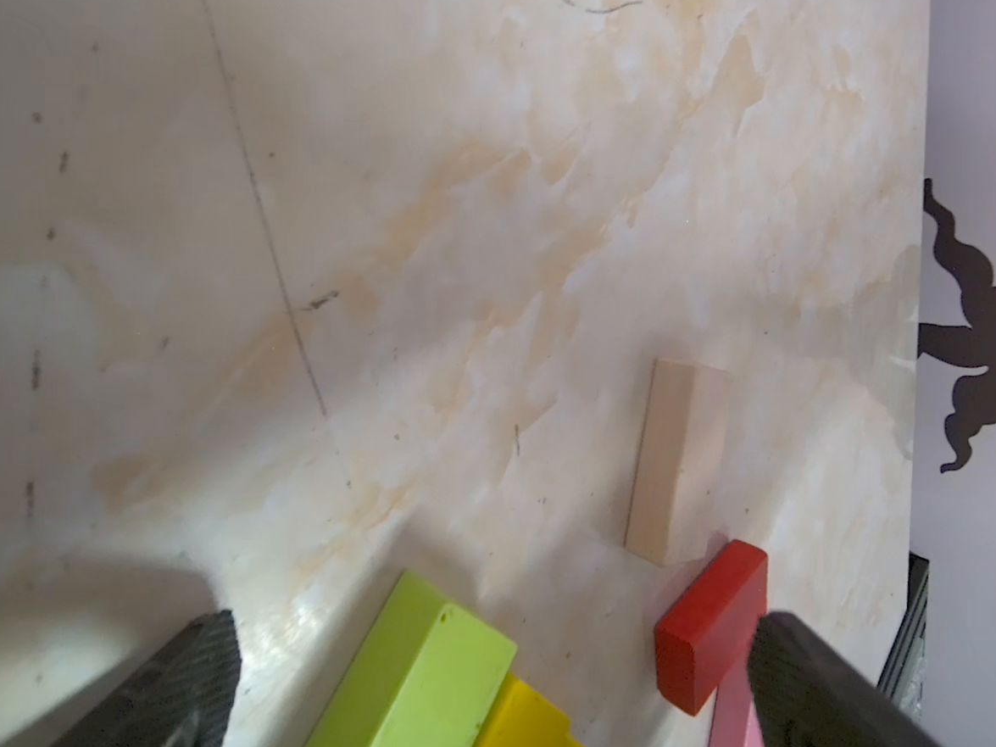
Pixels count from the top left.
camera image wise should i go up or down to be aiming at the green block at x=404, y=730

down

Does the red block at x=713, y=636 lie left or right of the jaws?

right

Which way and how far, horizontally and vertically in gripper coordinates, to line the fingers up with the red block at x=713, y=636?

right: 8 centimetres; down: 9 centimetres

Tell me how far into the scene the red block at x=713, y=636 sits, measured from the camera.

~20 centimetres

